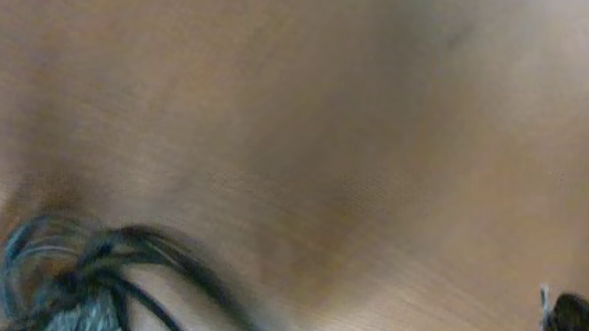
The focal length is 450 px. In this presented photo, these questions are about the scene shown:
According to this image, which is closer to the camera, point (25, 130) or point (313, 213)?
point (25, 130)

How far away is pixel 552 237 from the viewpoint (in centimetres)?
38.7

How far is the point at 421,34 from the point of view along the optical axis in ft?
0.829

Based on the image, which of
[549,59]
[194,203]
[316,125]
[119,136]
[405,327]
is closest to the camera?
[119,136]

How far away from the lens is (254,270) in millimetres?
224

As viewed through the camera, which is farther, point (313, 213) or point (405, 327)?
point (405, 327)

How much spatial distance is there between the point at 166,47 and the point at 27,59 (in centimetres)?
4.6

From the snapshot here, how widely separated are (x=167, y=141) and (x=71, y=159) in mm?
35

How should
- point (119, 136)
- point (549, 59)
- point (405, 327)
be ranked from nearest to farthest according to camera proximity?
point (119, 136)
point (405, 327)
point (549, 59)

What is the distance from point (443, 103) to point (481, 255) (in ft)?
0.425

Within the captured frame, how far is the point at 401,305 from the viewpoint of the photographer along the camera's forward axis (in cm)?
29.0

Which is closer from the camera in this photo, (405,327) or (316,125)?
(316,125)

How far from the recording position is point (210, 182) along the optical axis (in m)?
0.202

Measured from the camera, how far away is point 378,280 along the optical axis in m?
0.273

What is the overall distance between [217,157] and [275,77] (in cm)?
4.5

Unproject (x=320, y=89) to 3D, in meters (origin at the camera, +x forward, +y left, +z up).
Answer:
(0.223, -0.014, 0.038)

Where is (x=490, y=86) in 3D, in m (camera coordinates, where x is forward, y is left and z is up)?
(0.297, -0.135, 0.054)

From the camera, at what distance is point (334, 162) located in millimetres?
237

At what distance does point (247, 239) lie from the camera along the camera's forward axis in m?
0.218

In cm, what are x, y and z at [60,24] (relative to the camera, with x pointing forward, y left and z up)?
(16.2, 7.9, 4.8)

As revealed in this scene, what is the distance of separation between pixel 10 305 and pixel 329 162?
144 millimetres

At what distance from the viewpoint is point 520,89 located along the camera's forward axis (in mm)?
317

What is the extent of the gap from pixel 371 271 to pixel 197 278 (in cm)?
10.8
